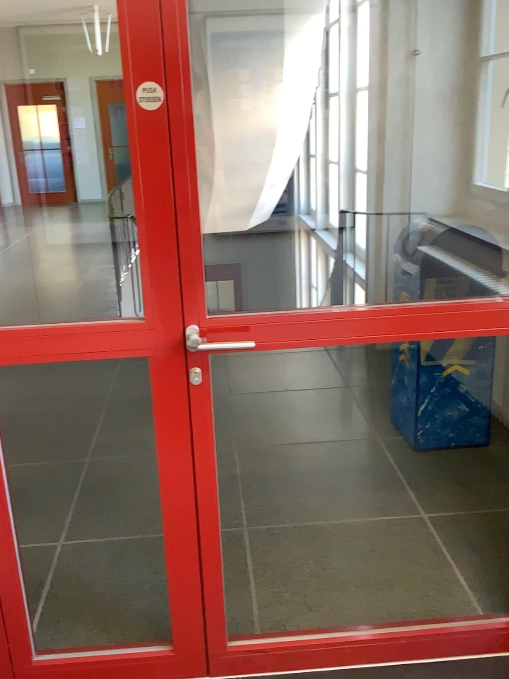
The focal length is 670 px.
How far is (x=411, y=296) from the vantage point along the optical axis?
3189 mm

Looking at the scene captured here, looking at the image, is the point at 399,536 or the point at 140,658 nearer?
the point at 140,658

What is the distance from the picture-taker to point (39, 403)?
12.8ft

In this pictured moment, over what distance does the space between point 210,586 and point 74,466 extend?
1509 mm

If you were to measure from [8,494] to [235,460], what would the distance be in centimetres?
103

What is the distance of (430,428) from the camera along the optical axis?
3.24m

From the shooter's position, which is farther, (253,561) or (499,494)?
(499,494)

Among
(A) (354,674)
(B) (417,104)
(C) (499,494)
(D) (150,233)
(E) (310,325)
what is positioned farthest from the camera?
(B) (417,104)

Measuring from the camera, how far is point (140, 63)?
1448mm

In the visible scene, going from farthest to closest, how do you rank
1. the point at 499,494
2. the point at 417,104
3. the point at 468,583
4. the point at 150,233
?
the point at 417,104, the point at 499,494, the point at 468,583, the point at 150,233

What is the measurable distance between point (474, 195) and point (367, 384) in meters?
1.25

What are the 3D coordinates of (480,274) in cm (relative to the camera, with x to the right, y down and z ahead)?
(98, -28, 292)

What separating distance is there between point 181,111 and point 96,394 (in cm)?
282

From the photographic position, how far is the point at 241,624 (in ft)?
7.23

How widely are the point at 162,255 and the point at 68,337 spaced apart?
1.05ft

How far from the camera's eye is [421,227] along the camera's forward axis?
3.13 metres

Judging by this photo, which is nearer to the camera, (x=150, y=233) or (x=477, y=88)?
(x=150, y=233)

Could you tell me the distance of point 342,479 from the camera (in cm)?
304

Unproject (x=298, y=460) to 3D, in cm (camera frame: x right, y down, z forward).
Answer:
(21, 58, 322)

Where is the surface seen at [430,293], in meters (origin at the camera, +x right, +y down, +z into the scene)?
(0.82, -0.21, 3.12)

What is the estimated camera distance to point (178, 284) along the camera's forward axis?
5.29 feet

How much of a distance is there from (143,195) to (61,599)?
1507mm

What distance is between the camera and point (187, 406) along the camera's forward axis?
1736 millimetres
